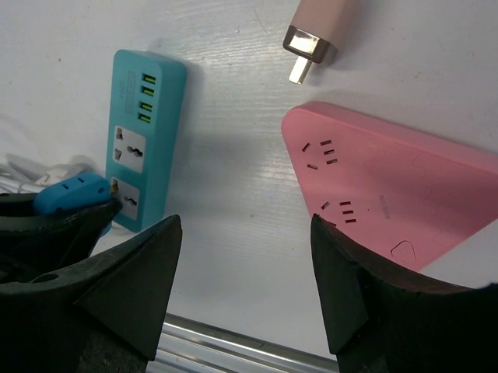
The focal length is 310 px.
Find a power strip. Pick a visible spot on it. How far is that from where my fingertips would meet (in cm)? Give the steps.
Where the fingertips would meet: pixel (244, 222), depth ≈ 14.9 cm
Power strip: pixel (149, 81), depth ≈ 23.4 cm
Forward = object depth - fingertip depth = 23.4 - 14.9 = 8.5 cm
Right of the fingertips ≈ -7.6 cm
Down from the fingertips ≈ -9.8 cm
Total distance = √(forward² + right² + down²) = √(8.5² + (-7.6)² + (-9.8)²) = 15.0 cm
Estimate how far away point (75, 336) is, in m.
0.064
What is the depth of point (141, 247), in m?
0.101
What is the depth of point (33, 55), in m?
0.314
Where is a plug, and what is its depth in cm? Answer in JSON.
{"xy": [320, 22], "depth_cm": 16.7}
